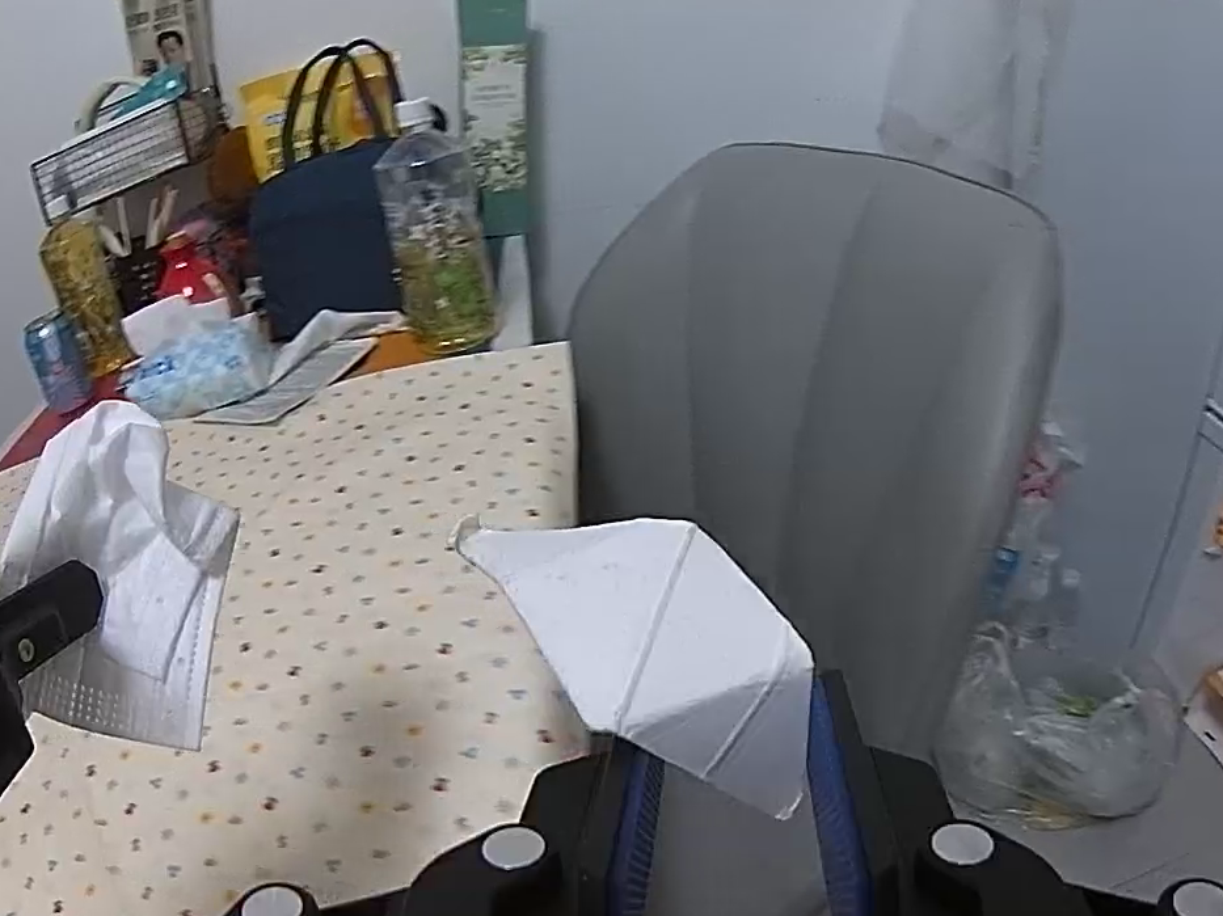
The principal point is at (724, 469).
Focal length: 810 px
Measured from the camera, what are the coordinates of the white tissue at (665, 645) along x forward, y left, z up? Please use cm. (11.4, 0.9, -2.2)
